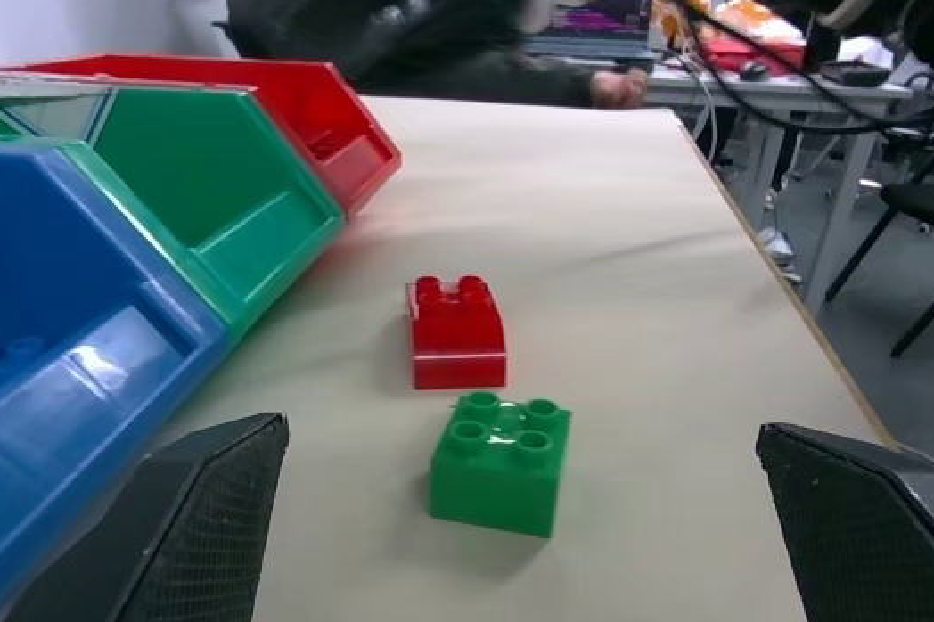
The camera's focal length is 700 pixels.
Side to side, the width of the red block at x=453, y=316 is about 0.032 metres.
